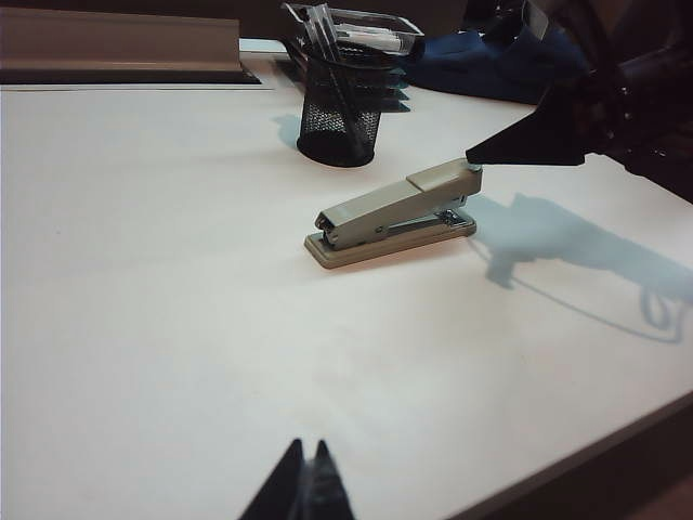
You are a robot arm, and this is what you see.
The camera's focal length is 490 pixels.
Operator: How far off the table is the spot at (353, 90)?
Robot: 7.1 cm
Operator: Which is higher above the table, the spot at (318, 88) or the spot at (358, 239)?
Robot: the spot at (318, 88)
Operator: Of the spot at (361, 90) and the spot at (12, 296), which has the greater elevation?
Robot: the spot at (361, 90)
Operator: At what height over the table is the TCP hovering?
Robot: 13.3 cm
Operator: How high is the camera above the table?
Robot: 22.1 cm
